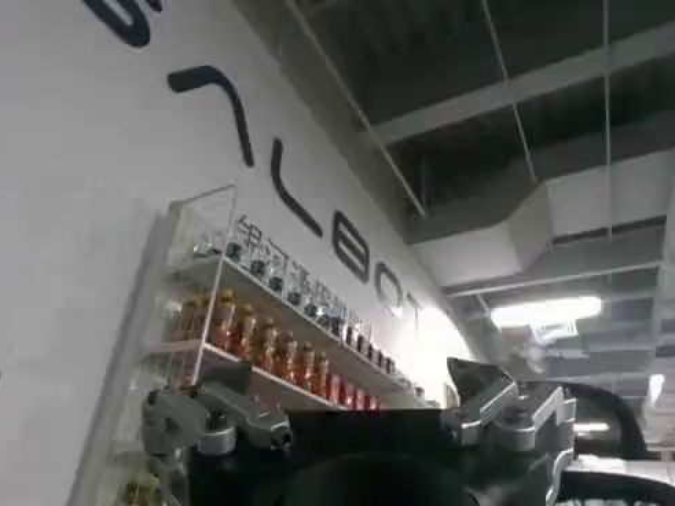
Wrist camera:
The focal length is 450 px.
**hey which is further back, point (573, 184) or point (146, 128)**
Point (573, 184)

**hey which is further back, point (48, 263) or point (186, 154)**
Point (186, 154)

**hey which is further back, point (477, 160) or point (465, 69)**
Point (477, 160)

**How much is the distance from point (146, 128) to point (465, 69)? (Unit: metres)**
1.12 metres

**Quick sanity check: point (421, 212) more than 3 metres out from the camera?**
No

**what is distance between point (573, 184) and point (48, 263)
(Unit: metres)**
1.68 metres

